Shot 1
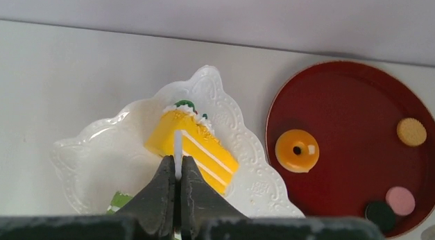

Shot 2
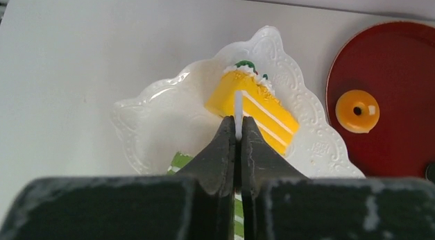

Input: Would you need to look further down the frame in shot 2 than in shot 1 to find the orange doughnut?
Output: No
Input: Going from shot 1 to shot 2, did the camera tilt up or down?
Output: Down
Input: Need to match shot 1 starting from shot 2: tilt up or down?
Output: Up
